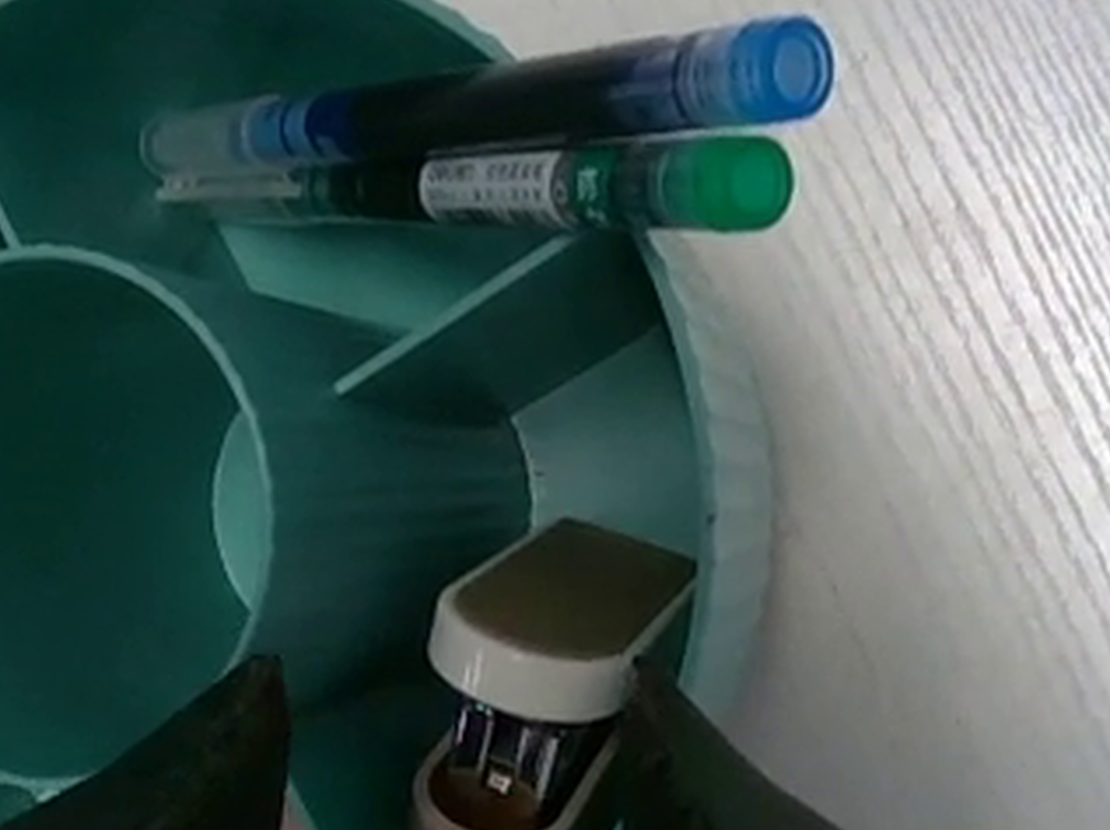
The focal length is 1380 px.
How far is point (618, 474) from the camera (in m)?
0.235
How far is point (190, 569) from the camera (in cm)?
23.0
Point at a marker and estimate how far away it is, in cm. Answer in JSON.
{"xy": [768, 68], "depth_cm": 12.6}
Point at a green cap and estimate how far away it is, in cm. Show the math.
Position in the image: (730, 183)
Edges: (656, 183), (793, 183)
Size in pixels = 793 − 656 = 137 px
Physical size ≈ 1.4 cm
Depth = focal length × physical size ÷ size in pixels = 1380 × 1.4 ÷ 137 = 14.1 cm
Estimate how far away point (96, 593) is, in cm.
20.5
